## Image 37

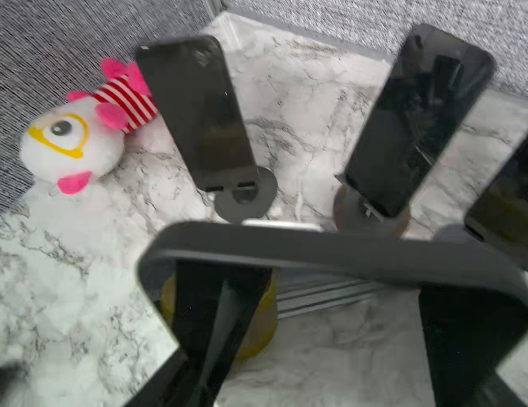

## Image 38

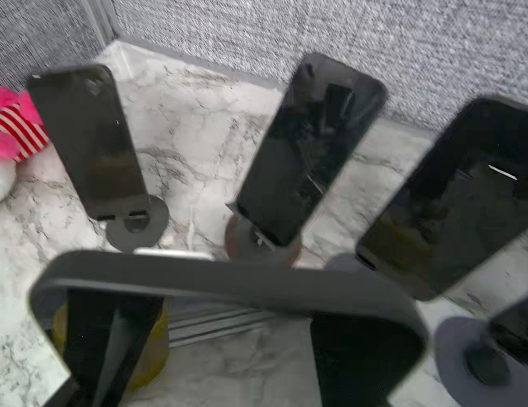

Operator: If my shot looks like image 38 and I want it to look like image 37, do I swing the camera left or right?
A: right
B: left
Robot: B
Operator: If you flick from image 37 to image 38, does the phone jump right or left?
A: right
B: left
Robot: B
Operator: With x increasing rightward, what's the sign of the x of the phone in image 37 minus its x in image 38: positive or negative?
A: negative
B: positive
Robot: B
